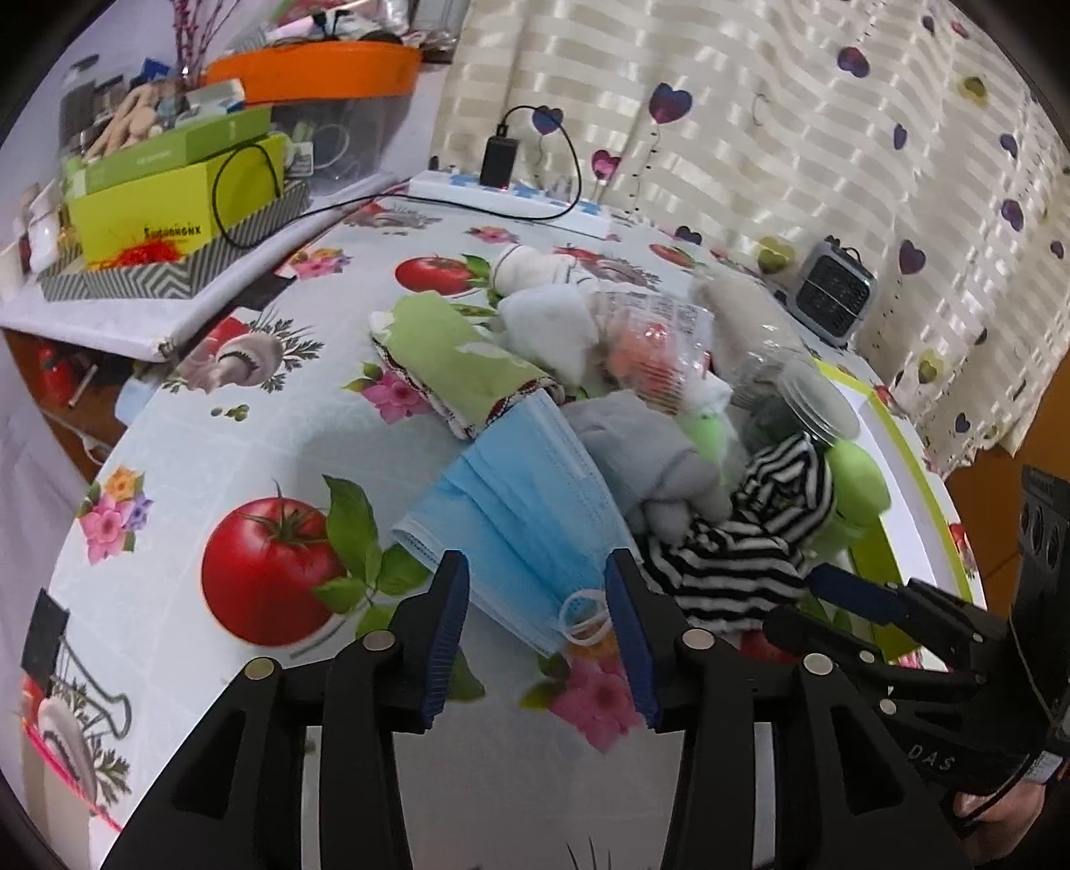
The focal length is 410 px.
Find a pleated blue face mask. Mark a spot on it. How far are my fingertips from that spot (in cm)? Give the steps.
Where the fingertips would meet: at (533, 562), depth ≈ 13.1 cm
Pleated blue face mask: at (521, 502), depth ≈ 14.7 cm
Ahead = object depth − fingertip depth = 14.7 − 13.1 = 1.6 cm
Right of the fingertips ≈ -0.4 cm
Down from the fingertips ≈ -1.8 cm
Total distance = √(ahead² + right² + down²) = √(1.6² + (-0.4)² + (-1.8)²) = 2.4 cm
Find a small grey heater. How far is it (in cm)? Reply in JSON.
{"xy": [834, 291], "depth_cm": 43.7}
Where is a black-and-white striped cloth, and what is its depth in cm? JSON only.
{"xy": [733, 569], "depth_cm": 16.1}
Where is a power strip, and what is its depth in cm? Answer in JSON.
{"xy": [518, 201], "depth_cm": 42.5}
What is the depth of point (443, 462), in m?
0.192
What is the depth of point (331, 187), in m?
0.407
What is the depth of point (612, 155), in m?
0.474
